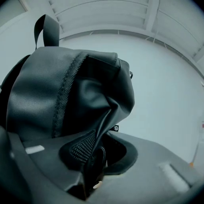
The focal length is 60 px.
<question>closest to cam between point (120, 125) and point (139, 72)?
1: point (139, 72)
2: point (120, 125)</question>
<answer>2</answer>
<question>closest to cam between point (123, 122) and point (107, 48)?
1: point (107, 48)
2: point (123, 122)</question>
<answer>2</answer>
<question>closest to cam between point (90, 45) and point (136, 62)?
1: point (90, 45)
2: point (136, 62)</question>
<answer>2</answer>
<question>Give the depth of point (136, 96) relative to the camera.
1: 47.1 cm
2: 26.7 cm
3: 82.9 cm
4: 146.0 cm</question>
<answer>1</answer>
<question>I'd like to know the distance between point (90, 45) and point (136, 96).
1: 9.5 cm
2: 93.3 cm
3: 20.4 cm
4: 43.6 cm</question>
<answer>2</answer>
